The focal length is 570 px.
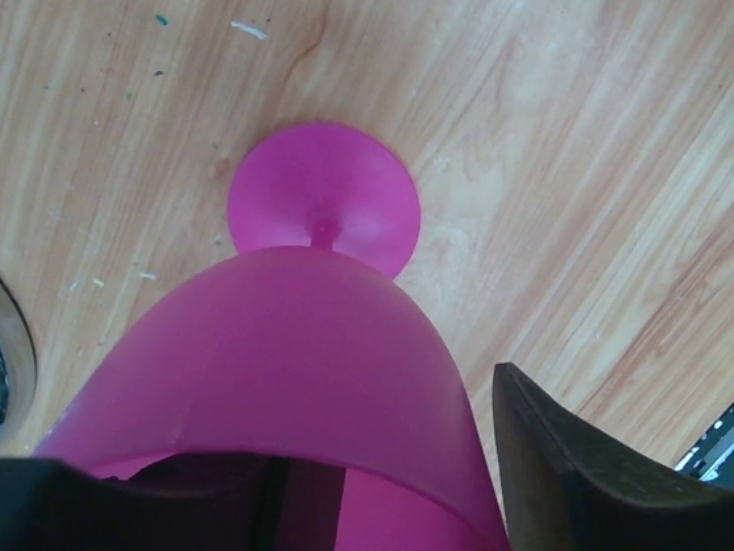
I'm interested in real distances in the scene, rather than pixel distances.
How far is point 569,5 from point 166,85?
0.144 m

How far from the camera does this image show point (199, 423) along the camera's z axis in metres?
0.082

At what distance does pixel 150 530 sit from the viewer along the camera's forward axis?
0.049m

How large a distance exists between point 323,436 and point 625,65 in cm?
18.5

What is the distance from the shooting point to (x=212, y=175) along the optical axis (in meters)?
0.224

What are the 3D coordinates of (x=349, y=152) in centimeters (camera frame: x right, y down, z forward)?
(-0.6, -4.6, 21.4)

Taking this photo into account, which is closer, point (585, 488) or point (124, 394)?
point (585, 488)

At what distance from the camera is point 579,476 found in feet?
0.226

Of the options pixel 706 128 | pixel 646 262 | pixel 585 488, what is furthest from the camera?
pixel 646 262

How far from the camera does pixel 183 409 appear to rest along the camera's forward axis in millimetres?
85

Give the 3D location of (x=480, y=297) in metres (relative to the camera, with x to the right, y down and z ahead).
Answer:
(0.049, 0.009, 0.242)

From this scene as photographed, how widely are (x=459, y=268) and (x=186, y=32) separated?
0.435 ft

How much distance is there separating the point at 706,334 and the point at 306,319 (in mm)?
220

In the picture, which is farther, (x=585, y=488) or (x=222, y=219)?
(x=222, y=219)

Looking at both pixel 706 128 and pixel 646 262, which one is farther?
pixel 646 262

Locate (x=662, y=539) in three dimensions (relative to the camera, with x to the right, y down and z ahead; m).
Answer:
(0.025, 0.022, 0.045)

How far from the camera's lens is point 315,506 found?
10.2 centimetres

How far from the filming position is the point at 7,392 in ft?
0.824

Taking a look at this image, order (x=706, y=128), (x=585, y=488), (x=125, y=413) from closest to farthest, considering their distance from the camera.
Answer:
(x=585, y=488) → (x=125, y=413) → (x=706, y=128)

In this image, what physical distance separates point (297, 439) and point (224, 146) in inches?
6.34

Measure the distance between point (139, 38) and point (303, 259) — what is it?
0.409 ft

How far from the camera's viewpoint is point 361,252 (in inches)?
8.92

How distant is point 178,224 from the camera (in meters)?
0.232
